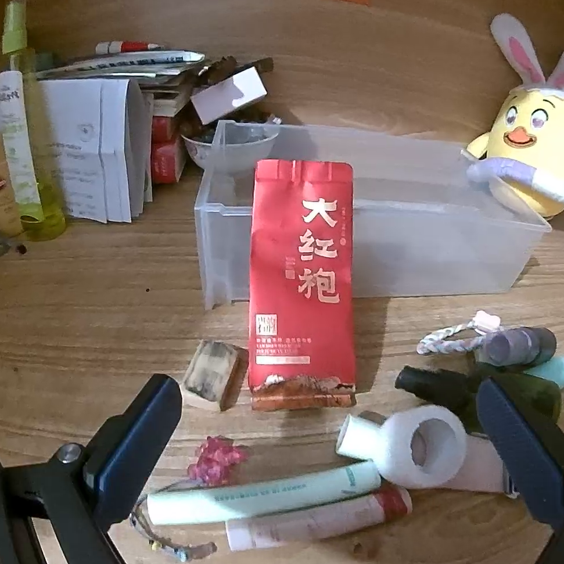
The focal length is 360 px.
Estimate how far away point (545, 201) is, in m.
0.36
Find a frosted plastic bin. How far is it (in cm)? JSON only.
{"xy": [431, 232], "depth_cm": 22.5}
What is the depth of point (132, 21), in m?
0.28
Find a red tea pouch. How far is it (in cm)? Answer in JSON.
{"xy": [301, 340], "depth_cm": 17.6}
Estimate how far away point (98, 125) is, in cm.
22.3
